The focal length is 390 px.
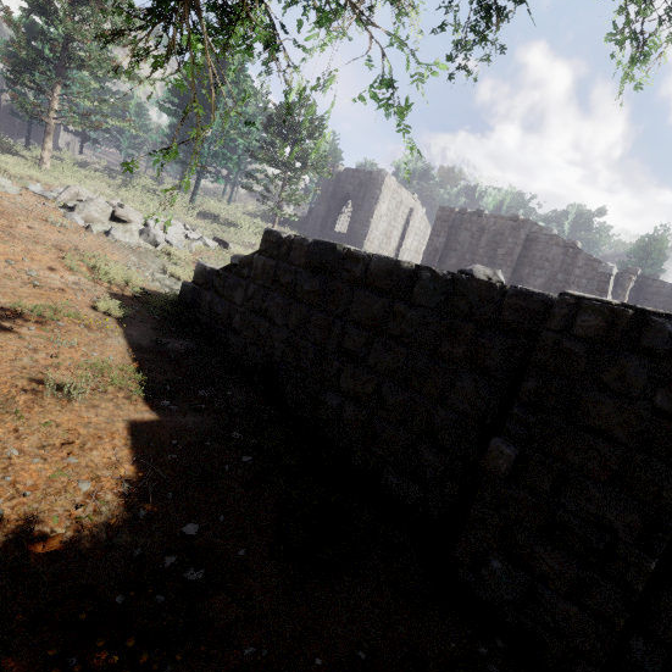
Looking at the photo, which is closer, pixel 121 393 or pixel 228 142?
pixel 121 393

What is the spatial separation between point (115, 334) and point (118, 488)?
3.14 meters

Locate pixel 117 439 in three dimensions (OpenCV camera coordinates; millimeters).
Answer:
(-2204, 1057, 3993)

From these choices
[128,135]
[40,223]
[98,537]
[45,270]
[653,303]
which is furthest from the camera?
[128,135]

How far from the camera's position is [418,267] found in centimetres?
454

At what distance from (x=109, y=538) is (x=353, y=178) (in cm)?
3127

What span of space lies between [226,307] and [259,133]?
38.0 meters

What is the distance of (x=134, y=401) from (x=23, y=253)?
4.30m

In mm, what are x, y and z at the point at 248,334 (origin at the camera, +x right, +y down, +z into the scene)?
(-1454, -8, 6591)

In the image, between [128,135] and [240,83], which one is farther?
[128,135]

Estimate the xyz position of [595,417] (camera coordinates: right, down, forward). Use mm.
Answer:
(2029, 639, 2934)

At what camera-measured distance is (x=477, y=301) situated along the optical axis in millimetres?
4032

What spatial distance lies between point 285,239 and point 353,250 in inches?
55.2

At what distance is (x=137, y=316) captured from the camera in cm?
698

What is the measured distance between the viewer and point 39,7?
683 inches

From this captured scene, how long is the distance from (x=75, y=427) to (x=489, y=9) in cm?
504

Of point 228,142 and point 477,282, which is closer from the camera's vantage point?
point 477,282

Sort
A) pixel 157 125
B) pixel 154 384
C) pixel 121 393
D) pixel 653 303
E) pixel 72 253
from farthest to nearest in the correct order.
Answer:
pixel 157 125
pixel 653 303
pixel 72 253
pixel 154 384
pixel 121 393

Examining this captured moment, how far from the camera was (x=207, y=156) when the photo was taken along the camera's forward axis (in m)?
27.4

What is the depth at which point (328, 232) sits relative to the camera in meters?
32.0

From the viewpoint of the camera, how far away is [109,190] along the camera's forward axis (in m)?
17.9

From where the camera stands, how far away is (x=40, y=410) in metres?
3.90

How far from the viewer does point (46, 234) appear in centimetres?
841
